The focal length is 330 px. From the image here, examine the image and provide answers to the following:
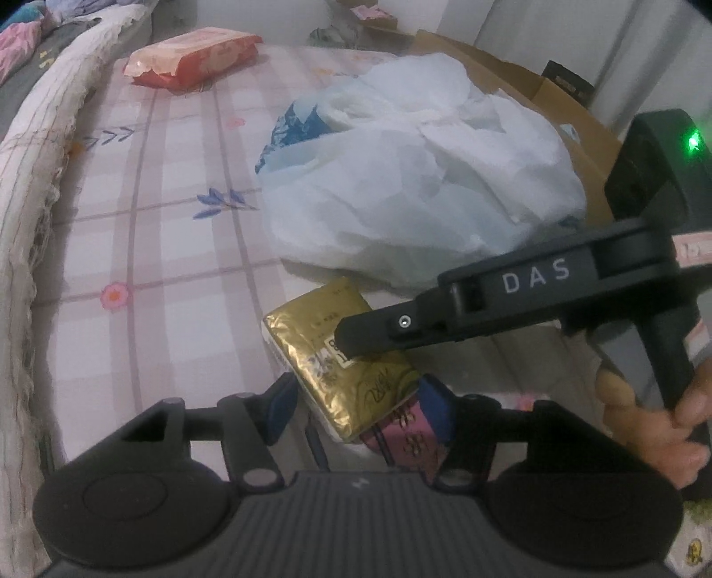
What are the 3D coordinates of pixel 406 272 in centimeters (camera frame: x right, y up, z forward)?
(2.7, 1.7, 20.0)

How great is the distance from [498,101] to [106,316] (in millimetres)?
279

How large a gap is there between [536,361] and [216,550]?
0.246 metres

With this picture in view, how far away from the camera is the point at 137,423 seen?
74mm

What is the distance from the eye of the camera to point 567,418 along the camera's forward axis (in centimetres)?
7.8

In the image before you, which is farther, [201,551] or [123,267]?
[123,267]

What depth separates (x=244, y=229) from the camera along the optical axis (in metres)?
0.220

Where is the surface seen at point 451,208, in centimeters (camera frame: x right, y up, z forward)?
(5.1, 5.3, 17.9)

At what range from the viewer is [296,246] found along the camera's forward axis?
0.612ft

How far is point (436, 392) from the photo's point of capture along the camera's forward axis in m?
0.114

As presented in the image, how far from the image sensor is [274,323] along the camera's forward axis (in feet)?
0.505

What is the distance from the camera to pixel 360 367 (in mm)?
152

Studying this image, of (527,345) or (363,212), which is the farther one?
(527,345)

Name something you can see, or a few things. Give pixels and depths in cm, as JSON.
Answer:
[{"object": "brown cardboard box", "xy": [539, 94], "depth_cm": 42.7}, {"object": "pink patterned pack", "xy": [408, 438], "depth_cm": 16.5}, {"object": "gold tissue pack", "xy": [320, 329], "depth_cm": 15.7}, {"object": "crumpled white plastic bag", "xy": [422, 178], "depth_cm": 17.2}, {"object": "pink-and-white checked sheet", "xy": [146, 231], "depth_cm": 19.4}, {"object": "red tissue pack", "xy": [191, 59], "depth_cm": 29.5}]

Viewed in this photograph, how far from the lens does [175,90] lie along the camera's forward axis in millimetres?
308

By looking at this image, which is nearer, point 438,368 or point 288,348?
point 288,348

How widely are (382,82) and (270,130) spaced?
0.524 ft

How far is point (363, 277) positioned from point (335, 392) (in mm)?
94
